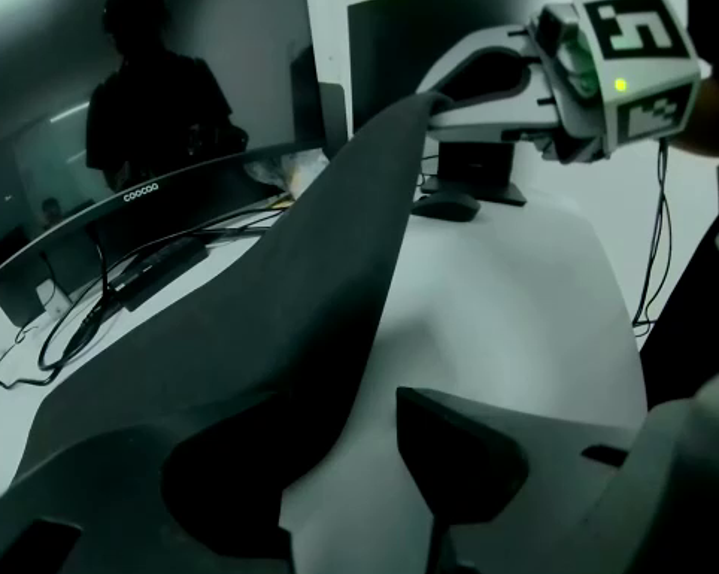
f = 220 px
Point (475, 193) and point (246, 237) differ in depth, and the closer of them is point (246, 237).
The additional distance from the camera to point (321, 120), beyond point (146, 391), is 237 mm.
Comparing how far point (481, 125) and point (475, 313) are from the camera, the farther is point (475, 313).
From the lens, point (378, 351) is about 145 mm away.
